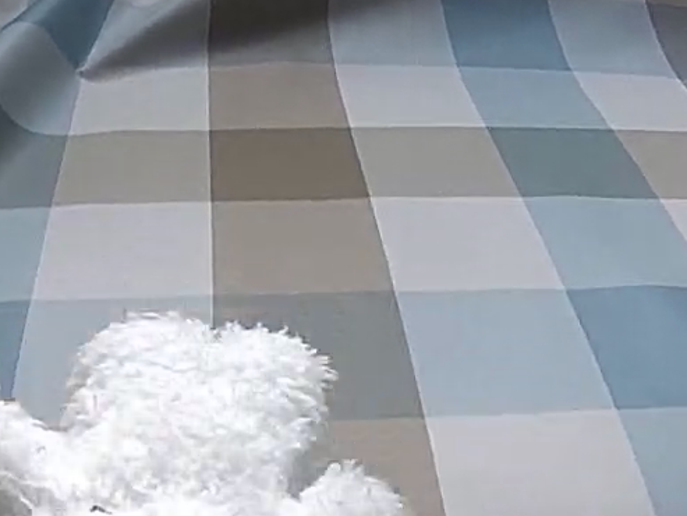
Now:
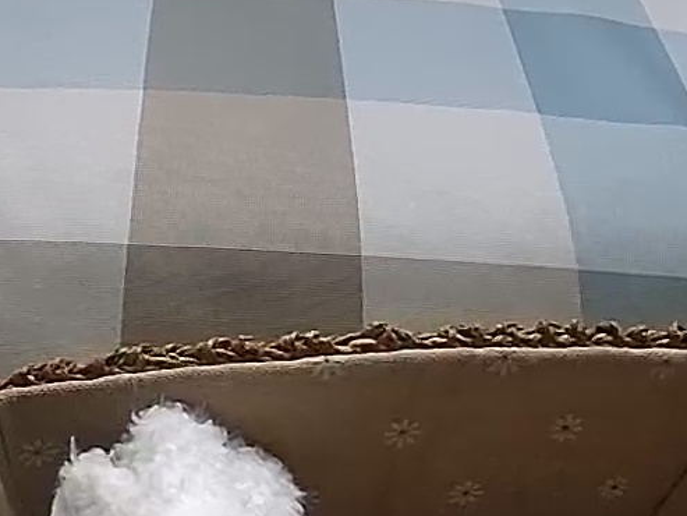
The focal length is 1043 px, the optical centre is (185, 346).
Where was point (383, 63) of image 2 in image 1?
[456, 370]
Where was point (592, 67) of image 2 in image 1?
[662, 345]
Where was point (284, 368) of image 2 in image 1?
out of view
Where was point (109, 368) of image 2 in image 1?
out of view
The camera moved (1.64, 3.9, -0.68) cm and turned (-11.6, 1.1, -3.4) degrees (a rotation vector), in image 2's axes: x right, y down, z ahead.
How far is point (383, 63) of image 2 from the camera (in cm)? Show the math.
Same point in image 1: (456, 370)
Lens distortion: too large to triangulate
Depth ≈ 32.4 cm
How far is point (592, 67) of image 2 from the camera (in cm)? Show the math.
Same point in image 1: (662, 345)
Lens distortion: too large to triangulate
Depth ≈ 33.0 cm
